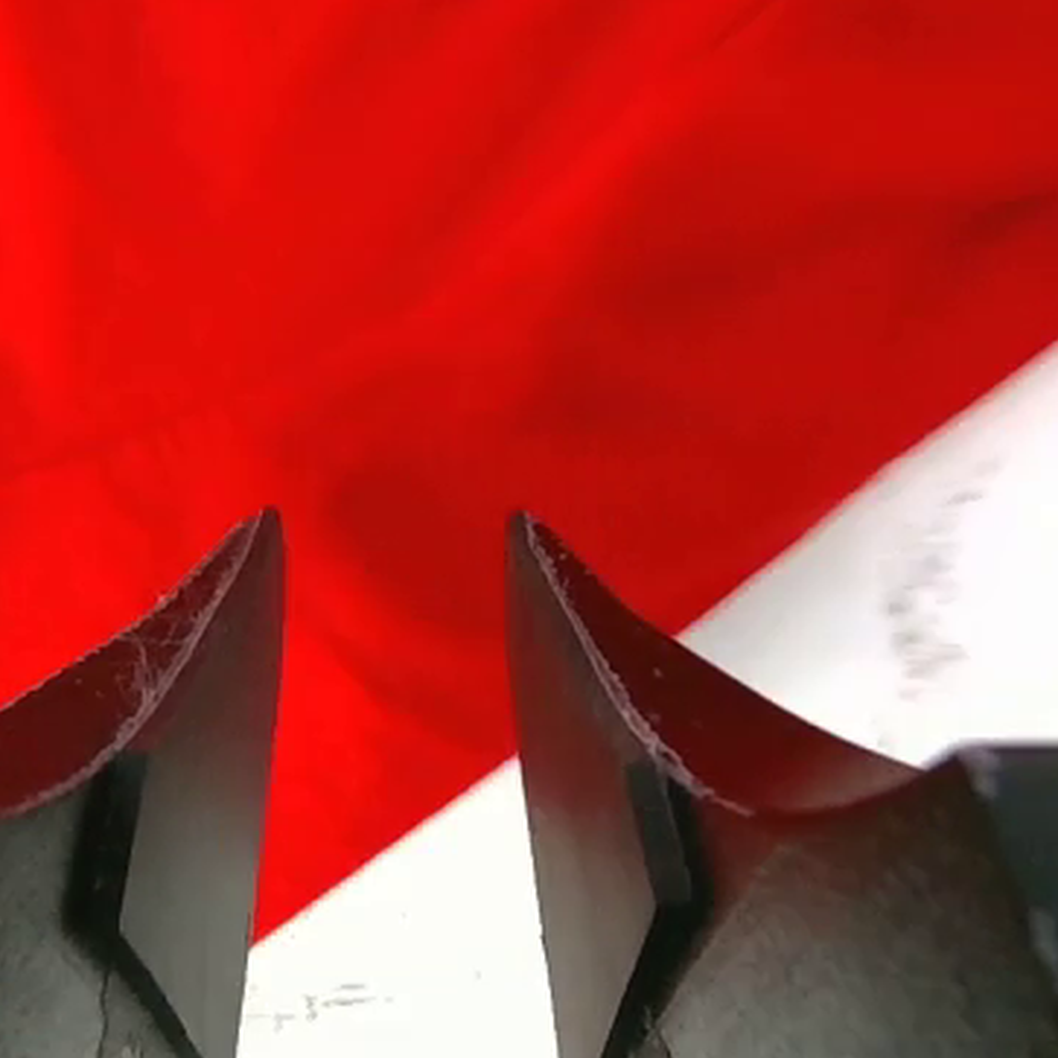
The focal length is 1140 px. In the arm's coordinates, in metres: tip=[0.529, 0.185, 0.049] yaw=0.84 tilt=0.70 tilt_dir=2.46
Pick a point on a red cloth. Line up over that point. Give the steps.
Red cloth: pixel (65, 126)
Going straight down, the gripper lands at: (400, 491)
Error right in the picture ~ -0.051 m
Error up in the picture ~ 0.057 m
Picture right, in the arm's axes = (cos(yaw), sin(yaw)) = (cos(0.84), sin(0.84)) = (0.667, 0.745)
Picture up, in the arm's axes = (-sin(yaw), cos(yaw)) = (-0.745, 0.667)
Move = error right * picture right + error up * picture up = -0.051 * (0.667, 0.745) + 0.057 * (-0.745, 0.667) = (-0.076, 0.000) m
New position = tip + move = (0.529, 0.185) + (-0.076, 0.000) = (0.453, 0.185) m
Distance to move = sqrt((-0.076)**2 + 0.000**2) = 0.076 m
Lined up before the move (within 0.02 m)? 0.076 >= 0.02, so no
